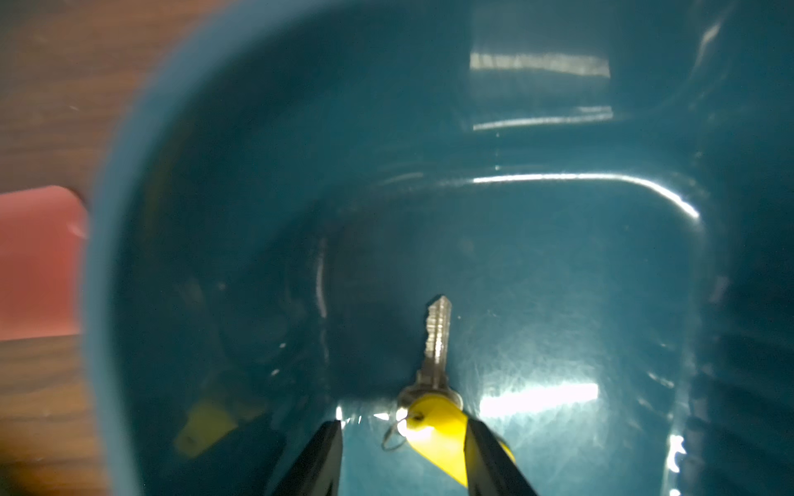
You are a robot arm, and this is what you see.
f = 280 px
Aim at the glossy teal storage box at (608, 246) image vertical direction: up
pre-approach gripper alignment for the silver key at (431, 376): right 0.5in; up 0.3in
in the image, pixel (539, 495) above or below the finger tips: below
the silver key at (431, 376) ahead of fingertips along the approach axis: 0.5in
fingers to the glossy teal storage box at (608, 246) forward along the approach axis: 0.9in
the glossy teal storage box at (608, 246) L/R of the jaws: right
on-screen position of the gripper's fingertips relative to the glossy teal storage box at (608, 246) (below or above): below
